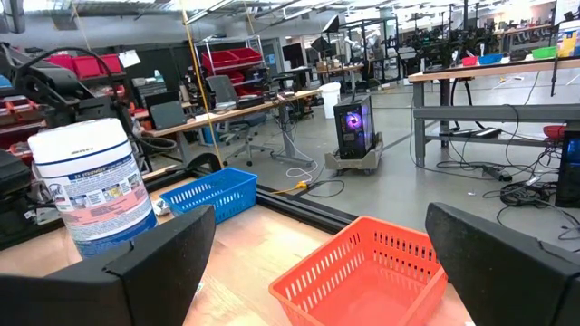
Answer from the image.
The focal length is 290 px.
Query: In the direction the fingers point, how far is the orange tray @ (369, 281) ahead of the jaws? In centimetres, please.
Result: about 16.7 centimetres
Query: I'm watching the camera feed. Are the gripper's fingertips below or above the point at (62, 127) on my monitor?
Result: below
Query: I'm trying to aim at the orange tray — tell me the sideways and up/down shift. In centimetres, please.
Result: right by 7.6 centimetres / down by 18.4 centimetres
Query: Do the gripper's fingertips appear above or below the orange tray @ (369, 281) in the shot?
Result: above
